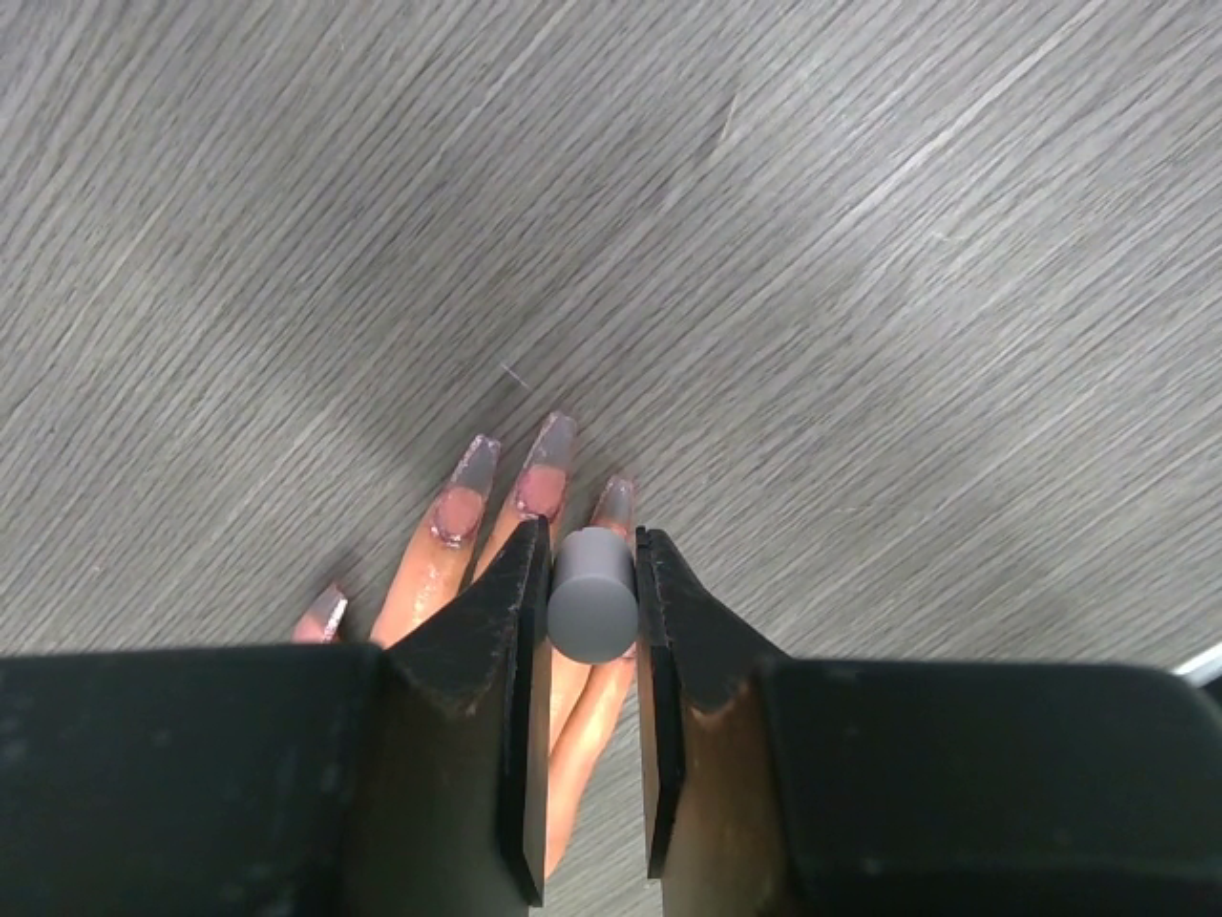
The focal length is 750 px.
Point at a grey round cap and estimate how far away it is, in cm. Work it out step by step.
Position in the image: (592, 610)
Edge pixels: (592, 528), (592, 663)
Size in the image = 663 - 528 = 135 px
True size ≈ 2.4 cm
Distance = focal length * true size / size in the image = 750 * 2.4 / 135 = 13.3 cm
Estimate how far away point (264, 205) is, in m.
0.157
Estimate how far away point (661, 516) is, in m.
0.184
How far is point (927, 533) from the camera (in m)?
0.184
